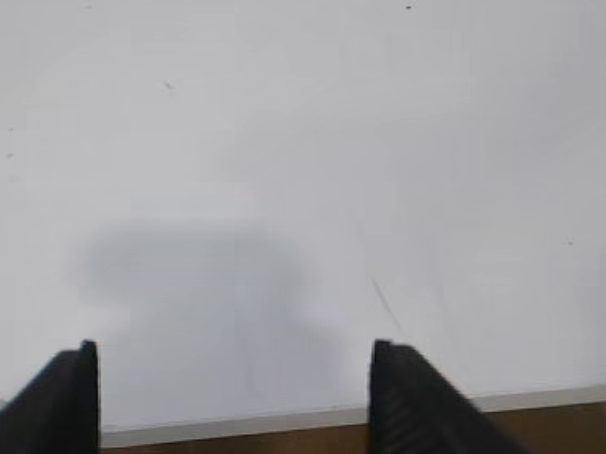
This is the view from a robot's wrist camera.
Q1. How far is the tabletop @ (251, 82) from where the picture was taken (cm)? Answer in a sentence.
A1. From where the picture was taken, the tabletop @ (251, 82) is about 44.8cm away.

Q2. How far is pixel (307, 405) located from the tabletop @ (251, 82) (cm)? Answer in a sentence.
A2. The distance separating pixel (307, 405) and the tabletop @ (251, 82) is roughly 19.4cm.

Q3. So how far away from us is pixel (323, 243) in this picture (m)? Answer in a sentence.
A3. Along the camera's viewing axis, pixel (323, 243) is 0.386m out.

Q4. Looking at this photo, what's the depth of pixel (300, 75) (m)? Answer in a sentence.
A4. Measured from the camera, pixel (300, 75) is 0.452m away.

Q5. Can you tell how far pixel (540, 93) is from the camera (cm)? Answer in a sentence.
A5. Pixel (540, 93) appears at a camera distance of 45.1cm.

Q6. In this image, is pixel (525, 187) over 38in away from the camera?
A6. No.

